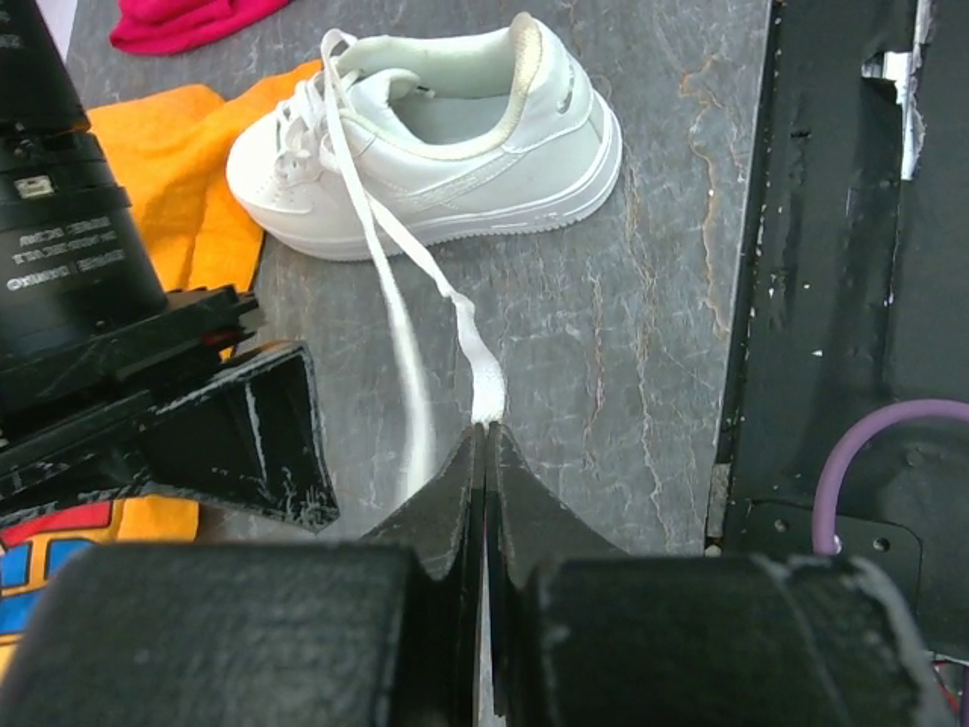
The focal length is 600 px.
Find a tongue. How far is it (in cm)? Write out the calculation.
Location: (371, 94)
Endpoints: (381, 125), (385, 70)
Apparent size = √((385 - 381)² + (125 - 70)²) = 55 px
Actual size ≈ 2.7 cm
Distance from the camera = focal length × actual size / apparent size = 600 × 2.7 / 55 = 29.5 cm
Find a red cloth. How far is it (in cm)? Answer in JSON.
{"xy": [153, 26], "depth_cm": 54.6}
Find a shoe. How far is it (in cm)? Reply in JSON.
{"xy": [512, 162], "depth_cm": 28.4}
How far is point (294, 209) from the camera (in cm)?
38.6
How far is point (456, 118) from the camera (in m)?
0.333
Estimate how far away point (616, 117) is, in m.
0.347
